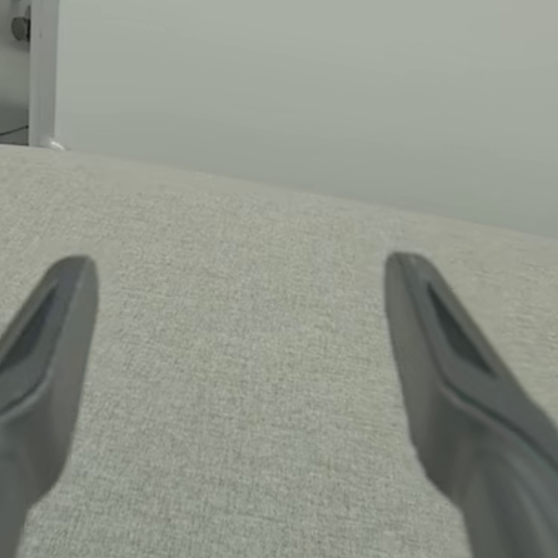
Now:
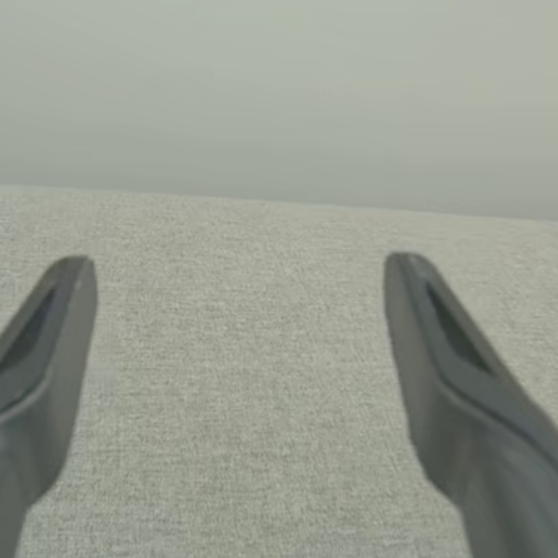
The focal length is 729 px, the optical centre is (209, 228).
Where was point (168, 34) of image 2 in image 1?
[451, 76]
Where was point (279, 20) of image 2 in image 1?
out of view
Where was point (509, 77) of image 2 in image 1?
out of view
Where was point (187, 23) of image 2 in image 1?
[472, 66]
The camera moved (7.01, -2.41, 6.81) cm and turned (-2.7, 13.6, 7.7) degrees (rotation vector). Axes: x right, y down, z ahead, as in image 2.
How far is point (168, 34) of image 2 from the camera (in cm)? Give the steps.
Match in image 1: (451, 76)
Lens distortion: small
With the camera's turn undone = (451, 76) rotated by (2.7, -13.6, -7.7) degrees = (248, 29)
Disparity in x = 248 - 168 = 80 px
Pixels from centre = 248 - 209 = 39 px
Depth = (focal length * move right - pixels from centre * move ahead) / disparity = (729 * 7.01 - 39 * 6.81) / 80 = (5110.29 - 265.59) / 80 = 4844.7 / 80 = 60.6 cm
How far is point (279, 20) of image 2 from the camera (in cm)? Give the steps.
Match in image 1: out of view, so can't triangulate
Depth ≈ 59.9 cm
